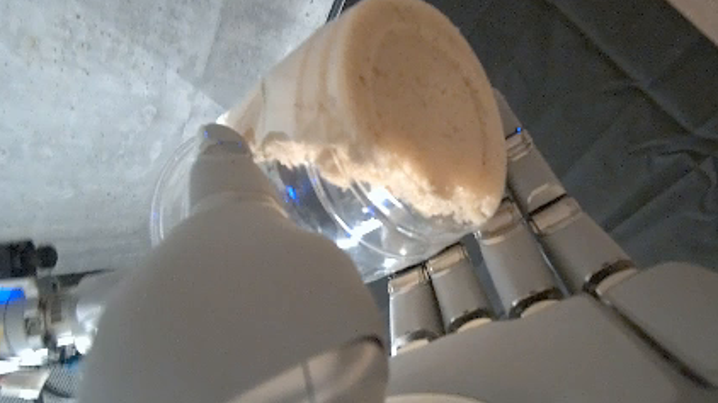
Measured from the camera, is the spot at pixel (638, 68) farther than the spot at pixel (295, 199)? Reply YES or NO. YES
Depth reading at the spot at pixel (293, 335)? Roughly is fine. 5 cm
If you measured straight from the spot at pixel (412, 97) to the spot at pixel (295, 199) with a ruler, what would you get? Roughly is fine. 4 cm
